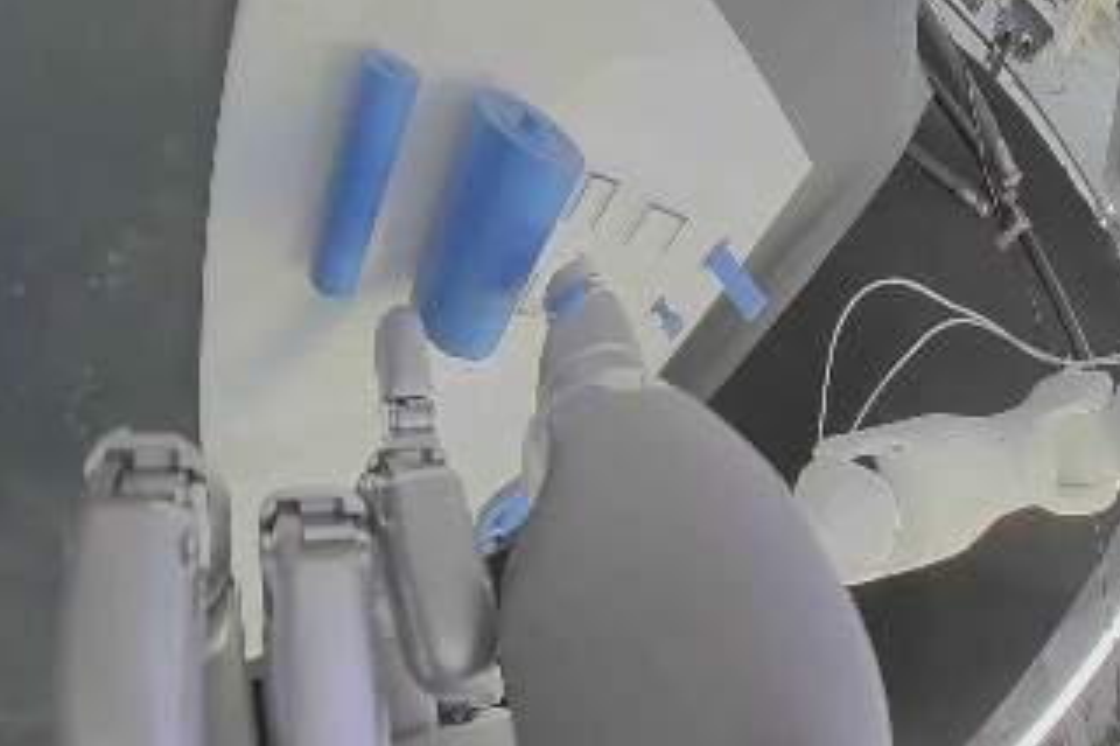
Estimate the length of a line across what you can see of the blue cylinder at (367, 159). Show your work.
True span ~ 5.0 cm
Edge pixels: (333, 296), (393, 58)
Span in the image = sqrt((393 - 333)**2 + (296 - 58)**2) = 245 px
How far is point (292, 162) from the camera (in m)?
0.098
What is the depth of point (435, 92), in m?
0.108
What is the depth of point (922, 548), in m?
0.318
